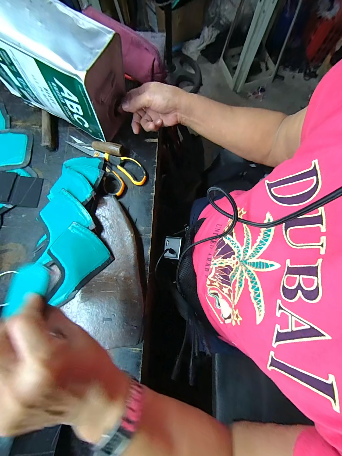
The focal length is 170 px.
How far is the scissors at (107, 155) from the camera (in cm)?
38.3
